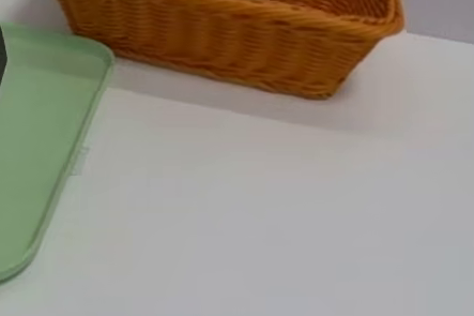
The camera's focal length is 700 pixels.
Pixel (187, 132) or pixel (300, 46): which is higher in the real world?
pixel (300, 46)
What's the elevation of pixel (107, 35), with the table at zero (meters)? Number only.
0.021
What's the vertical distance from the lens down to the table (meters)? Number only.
0.284
